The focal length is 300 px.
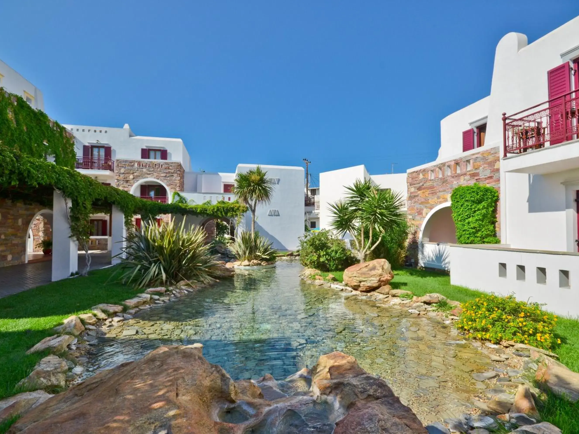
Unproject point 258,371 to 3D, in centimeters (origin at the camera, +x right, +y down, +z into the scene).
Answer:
(-44, 216, 416)

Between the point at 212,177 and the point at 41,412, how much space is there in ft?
85.8

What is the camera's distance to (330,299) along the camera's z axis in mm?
8485

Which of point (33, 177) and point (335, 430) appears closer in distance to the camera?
point (335, 430)

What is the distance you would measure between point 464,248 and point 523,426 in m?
6.75

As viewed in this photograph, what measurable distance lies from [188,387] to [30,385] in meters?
2.09

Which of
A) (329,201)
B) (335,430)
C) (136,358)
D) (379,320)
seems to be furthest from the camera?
(329,201)

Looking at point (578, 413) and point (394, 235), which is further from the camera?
point (394, 235)

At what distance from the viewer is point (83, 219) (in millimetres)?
9471

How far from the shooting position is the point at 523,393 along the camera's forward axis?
3.00 metres

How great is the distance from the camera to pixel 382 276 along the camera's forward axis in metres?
8.97

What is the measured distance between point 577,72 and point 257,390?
11.0 m

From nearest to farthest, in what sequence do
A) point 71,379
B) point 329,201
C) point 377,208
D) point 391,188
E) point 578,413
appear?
point 578,413 < point 71,379 < point 377,208 < point 391,188 < point 329,201

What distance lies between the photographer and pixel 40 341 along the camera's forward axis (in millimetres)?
4163

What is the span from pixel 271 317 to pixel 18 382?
4.39 m

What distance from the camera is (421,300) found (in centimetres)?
749

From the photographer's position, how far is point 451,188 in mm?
11317

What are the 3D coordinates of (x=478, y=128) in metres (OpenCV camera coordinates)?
(8.22, -3.84, 13.20)

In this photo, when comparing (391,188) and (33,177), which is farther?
(391,188)

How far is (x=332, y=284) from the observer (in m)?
10.3

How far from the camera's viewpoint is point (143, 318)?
6.41 m

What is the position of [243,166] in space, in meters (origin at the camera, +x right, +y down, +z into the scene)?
(-3.56, -3.96, 23.07)

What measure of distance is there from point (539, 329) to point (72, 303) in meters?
8.81
